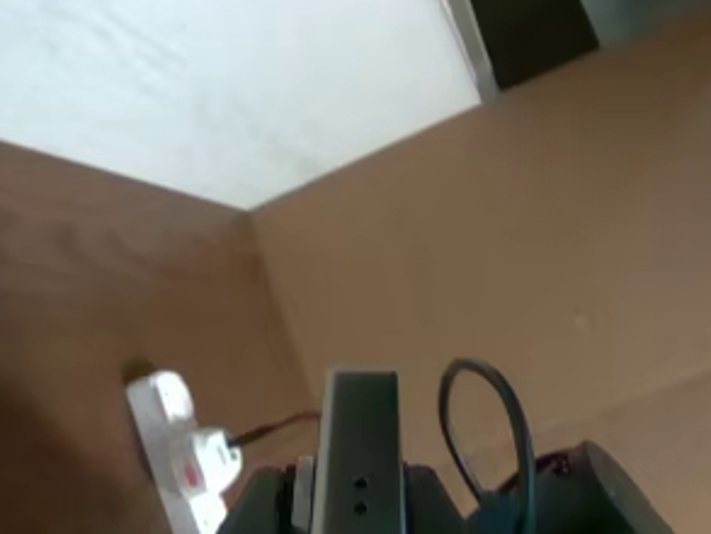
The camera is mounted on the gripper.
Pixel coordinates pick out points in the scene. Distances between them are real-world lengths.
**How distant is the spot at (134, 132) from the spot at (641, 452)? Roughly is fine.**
67 cm

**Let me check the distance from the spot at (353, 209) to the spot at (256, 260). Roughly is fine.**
15 cm

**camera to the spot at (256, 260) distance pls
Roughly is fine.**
107 cm

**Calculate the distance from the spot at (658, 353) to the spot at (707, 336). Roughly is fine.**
6 cm

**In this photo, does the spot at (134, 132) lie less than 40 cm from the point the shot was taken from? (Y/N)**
N

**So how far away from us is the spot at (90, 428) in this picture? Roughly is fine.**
59 cm

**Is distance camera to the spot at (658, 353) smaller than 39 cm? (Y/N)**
N

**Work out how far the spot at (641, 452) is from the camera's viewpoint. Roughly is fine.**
93 cm

